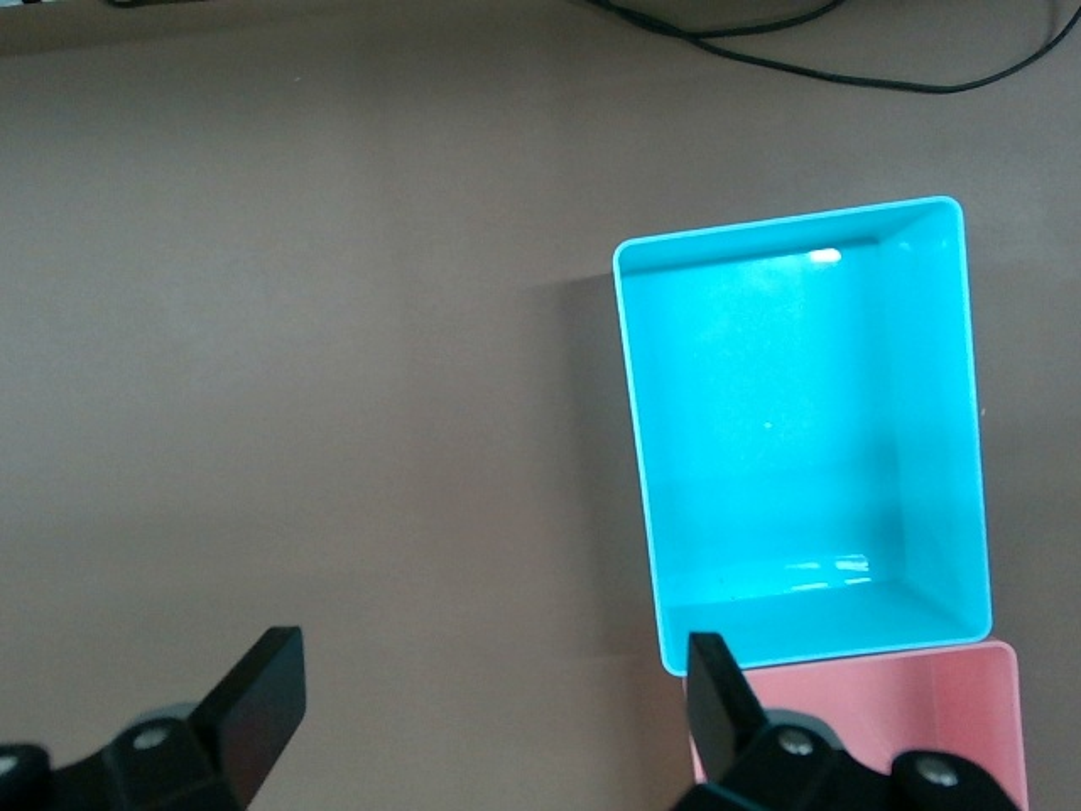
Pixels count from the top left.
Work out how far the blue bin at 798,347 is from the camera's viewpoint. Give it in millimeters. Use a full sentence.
The camera sees the blue bin at 798,347 at a depth of 553 mm.
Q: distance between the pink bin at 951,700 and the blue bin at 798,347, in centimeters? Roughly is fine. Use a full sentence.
The distance from the pink bin at 951,700 to the blue bin at 798,347 is 33 cm.
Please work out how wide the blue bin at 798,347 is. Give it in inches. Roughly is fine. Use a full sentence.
The breadth of the blue bin at 798,347 is about 10 in.
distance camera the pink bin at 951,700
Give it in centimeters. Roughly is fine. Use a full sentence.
The camera sees the pink bin at 951,700 at a depth of 56 cm.
